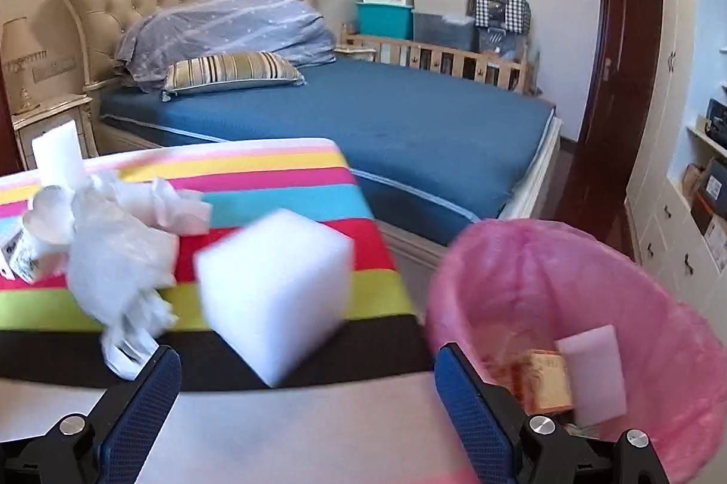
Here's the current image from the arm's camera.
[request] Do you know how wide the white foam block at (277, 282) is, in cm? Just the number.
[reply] 8.0
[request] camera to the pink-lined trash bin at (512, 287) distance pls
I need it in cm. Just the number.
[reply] 28.9
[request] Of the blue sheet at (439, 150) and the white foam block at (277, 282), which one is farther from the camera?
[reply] blue sheet
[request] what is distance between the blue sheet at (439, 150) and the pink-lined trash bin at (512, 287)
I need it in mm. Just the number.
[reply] 606
